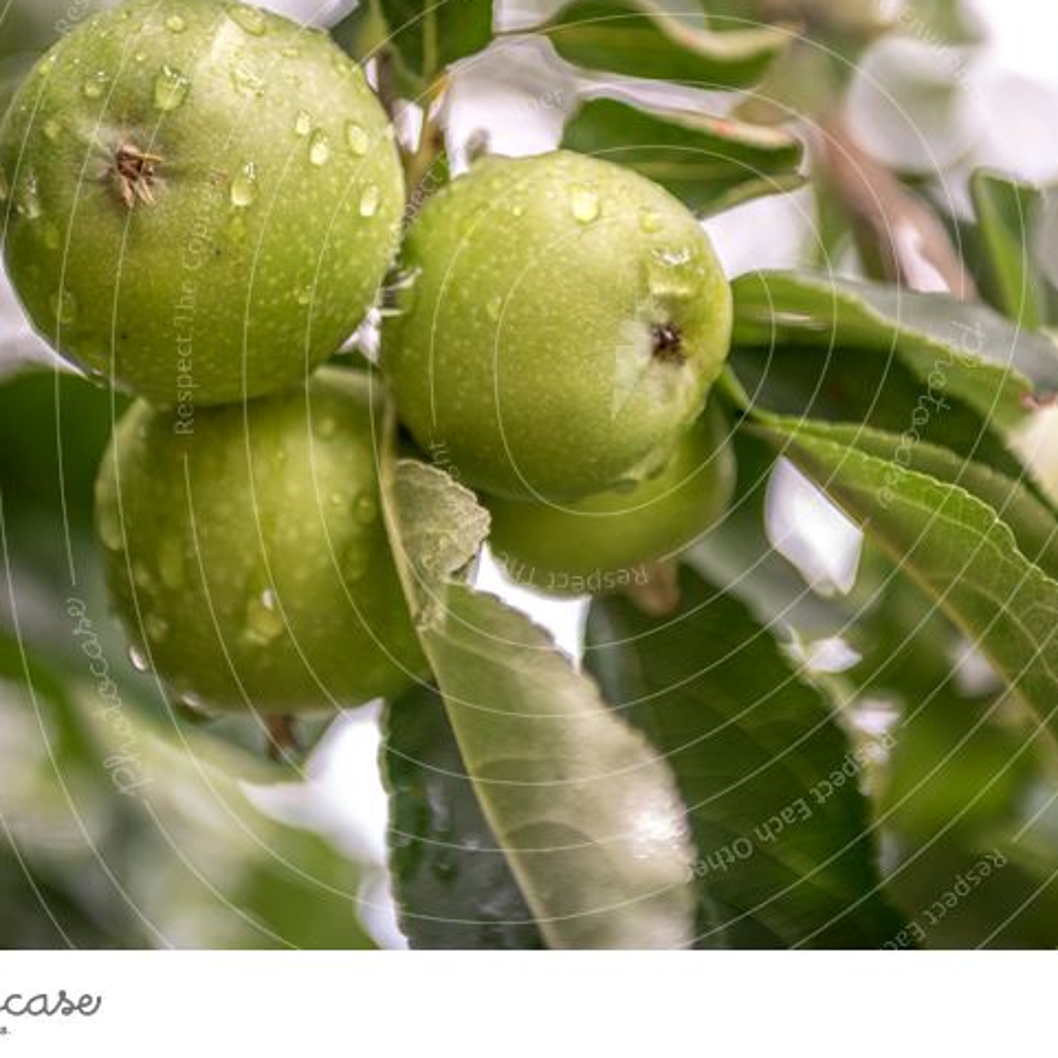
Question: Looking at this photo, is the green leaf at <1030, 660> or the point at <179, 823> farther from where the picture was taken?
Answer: the point at <179, 823>

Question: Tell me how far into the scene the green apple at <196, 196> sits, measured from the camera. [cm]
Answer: 30.6 cm

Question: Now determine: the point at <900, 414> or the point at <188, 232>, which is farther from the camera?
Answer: the point at <900, 414>

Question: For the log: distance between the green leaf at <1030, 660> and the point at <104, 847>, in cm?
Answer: 16.7 cm

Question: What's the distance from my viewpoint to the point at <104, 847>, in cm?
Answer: 42.4 cm

